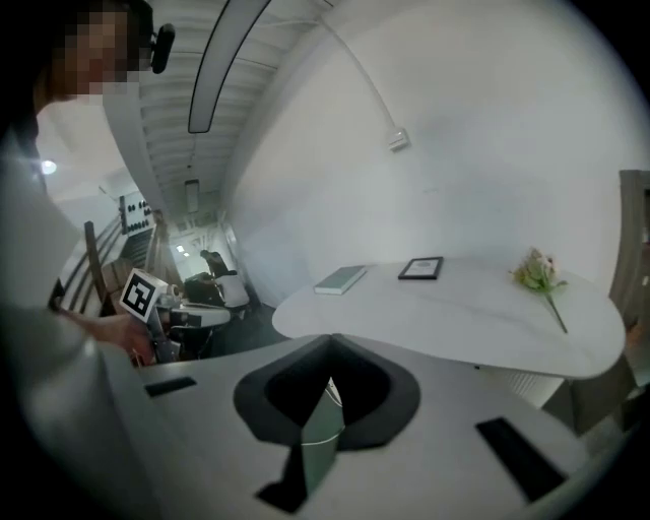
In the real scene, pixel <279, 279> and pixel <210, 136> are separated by 2062 millimetres, point to point.
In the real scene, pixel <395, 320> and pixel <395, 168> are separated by 652 millimetres, point to point.
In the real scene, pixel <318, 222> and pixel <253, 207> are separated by 1177 millimetres, point to point.
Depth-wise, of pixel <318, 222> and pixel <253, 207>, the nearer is pixel <318, 222>.
